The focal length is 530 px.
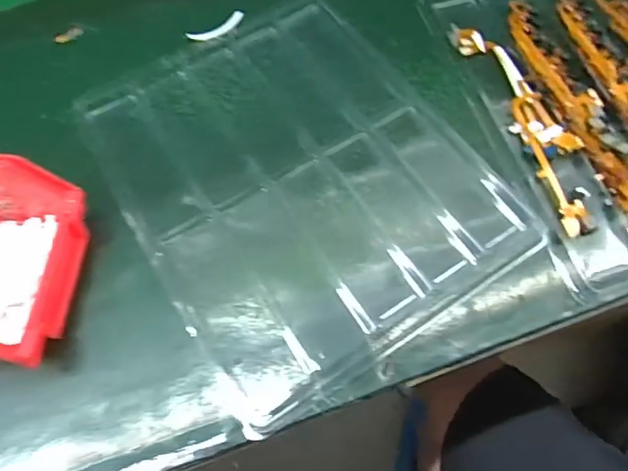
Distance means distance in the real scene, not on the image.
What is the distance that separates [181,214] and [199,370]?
10.2 centimetres

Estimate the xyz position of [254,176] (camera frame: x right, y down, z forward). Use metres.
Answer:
(-0.041, -0.041, 0.364)

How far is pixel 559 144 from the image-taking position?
0.38 m

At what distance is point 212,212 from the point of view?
0.35m

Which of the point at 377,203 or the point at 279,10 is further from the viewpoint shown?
the point at 279,10

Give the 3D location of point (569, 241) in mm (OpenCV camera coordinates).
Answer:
(163, 4, 343)

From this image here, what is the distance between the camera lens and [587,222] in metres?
0.35

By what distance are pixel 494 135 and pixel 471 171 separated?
0.119ft

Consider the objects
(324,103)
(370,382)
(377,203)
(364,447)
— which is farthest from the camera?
(364,447)

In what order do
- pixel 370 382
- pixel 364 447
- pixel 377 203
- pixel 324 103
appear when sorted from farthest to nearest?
pixel 364 447, pixel 324 103, pixel 377 203, pixel 370 382

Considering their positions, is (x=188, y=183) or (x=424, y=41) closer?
(x=188, y=183)

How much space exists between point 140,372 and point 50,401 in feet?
0.17

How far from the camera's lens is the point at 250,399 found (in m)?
0.30

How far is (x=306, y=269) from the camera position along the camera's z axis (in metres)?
0.34

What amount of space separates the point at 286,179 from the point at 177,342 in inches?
5.02

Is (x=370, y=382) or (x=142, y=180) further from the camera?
(x=142, y=180)

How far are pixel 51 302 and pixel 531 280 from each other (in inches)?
11.29

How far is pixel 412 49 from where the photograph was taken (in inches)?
16.34

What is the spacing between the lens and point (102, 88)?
399mm

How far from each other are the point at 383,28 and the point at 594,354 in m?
0.79

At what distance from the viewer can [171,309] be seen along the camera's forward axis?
0.33 meters

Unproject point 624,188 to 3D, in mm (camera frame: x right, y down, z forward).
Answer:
(208, -32, 359)

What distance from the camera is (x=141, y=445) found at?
29.7 centimetres
